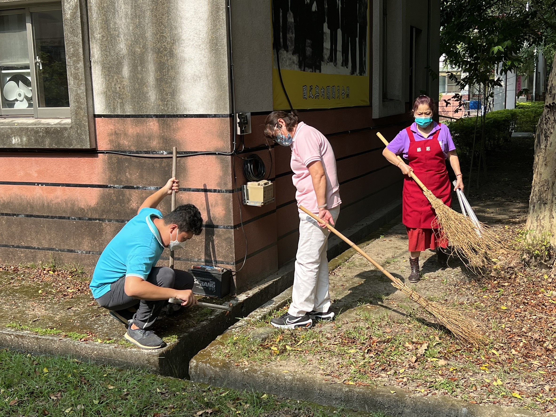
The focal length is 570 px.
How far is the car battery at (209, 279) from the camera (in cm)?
505.5
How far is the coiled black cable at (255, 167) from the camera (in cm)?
525.0
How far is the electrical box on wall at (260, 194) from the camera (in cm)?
514.1
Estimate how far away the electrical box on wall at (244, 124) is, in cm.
499.6
